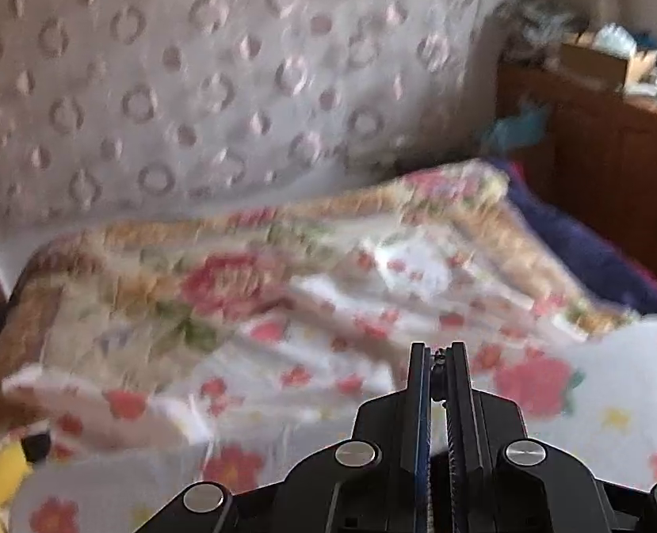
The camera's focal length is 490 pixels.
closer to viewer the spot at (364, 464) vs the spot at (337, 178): the spot at (364, 464)
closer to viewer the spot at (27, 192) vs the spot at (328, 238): the spot at (328, 238)
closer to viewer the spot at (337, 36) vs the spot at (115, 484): the spot at (115, 484)
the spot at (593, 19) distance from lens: 5.6 ft
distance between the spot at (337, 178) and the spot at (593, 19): 4.5 ft
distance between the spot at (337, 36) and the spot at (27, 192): 4.9 ft
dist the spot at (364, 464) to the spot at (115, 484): 1.2 ft
